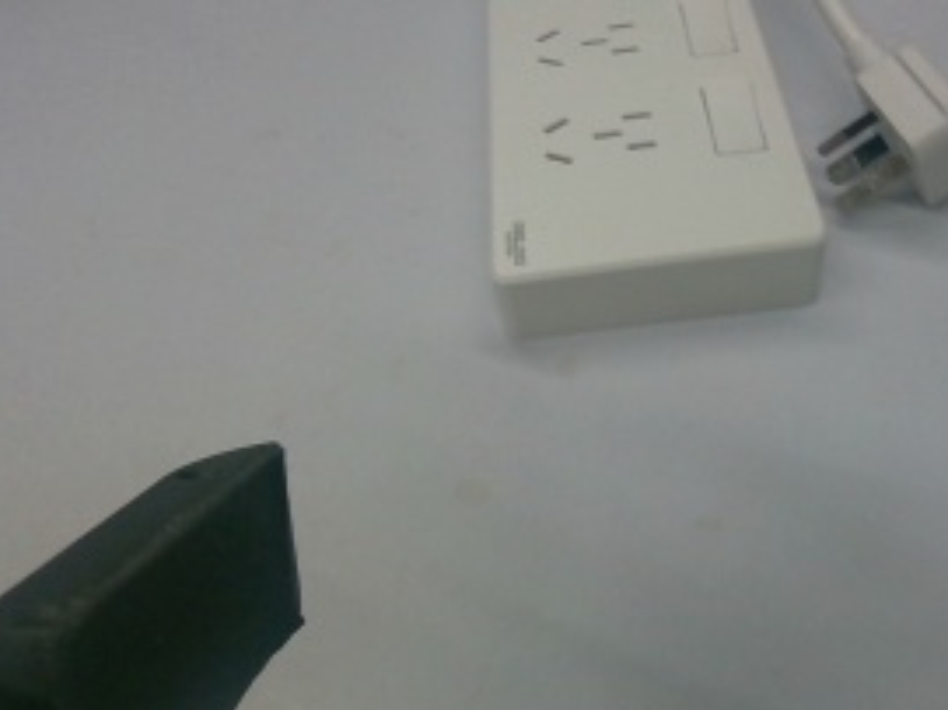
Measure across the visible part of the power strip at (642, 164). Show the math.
Physical size ≈ 8.4 cm
Edge pixels: (496, 168), (803, 161)
Apparent size = √((803 - 496)² + (168 - 161)²) = 307 px
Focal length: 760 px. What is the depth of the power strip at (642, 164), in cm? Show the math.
Depth = focal length × physical size / apparent size = 760 × 8.4 / 307 = 20.8 cm
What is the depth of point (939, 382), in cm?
19.0
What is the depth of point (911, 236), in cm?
21.5
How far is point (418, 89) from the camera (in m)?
0.279
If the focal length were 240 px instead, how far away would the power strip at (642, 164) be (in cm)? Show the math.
Depth = focal length × physical size / apparent size = 240 × 8.4 / 307 = 6.6 cm
